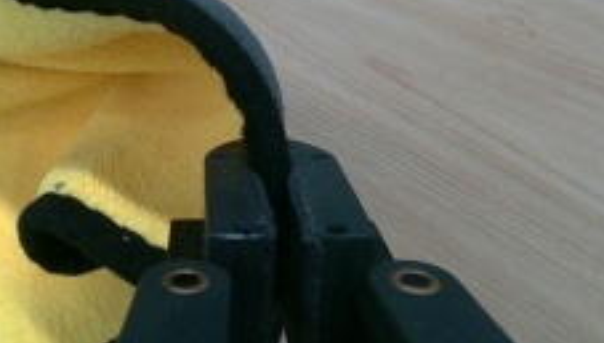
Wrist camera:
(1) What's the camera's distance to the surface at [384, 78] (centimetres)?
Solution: 24.4 cm
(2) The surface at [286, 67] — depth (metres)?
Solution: 0.244 m
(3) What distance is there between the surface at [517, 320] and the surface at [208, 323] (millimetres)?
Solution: 149 mm
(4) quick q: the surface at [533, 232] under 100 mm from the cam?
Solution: No
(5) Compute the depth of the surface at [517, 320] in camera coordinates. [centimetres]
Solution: 19.0 cm
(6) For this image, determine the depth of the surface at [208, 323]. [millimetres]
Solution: 64 mm
